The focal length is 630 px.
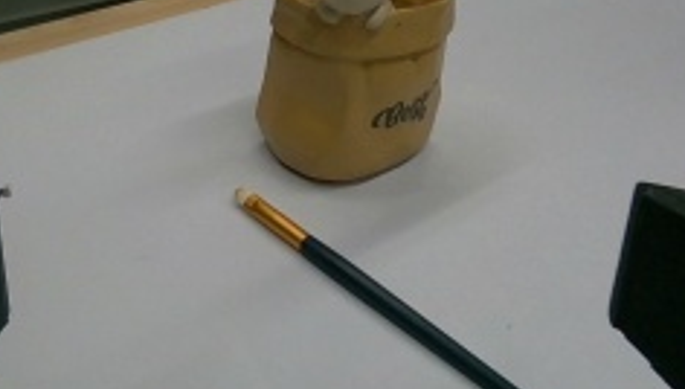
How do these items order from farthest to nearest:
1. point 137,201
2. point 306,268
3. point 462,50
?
point 462,50
point 137,201
point 306,268

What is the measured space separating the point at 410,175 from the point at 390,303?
0.278ft

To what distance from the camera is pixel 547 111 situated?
13.72 inches

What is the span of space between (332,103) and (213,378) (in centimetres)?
12.0

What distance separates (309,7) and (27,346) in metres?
0.159

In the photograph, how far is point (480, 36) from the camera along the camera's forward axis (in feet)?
1.396

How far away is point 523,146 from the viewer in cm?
31.8

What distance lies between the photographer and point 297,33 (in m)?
0.251

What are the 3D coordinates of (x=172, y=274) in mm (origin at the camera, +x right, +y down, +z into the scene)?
(-64, 30, 230)

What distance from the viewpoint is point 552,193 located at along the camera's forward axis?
289mm

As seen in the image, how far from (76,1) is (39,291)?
1.662 metres

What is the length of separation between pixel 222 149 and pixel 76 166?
69 mm

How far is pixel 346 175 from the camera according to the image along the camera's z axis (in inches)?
10.88

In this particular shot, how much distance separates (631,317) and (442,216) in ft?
0.569

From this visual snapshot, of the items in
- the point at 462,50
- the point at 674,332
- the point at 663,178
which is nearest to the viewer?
the point at 674,332

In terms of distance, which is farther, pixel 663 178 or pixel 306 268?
pixel 663 178

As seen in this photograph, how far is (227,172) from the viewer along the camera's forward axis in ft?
0.937

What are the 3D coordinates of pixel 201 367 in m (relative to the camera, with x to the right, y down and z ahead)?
(-0.045, 0.055, 0.198)

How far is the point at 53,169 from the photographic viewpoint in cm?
27.6

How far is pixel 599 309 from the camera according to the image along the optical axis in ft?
0.771

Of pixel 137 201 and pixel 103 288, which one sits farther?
pixel 137 201

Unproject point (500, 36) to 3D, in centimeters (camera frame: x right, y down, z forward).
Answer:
(10.1, -10.4, 43.0)
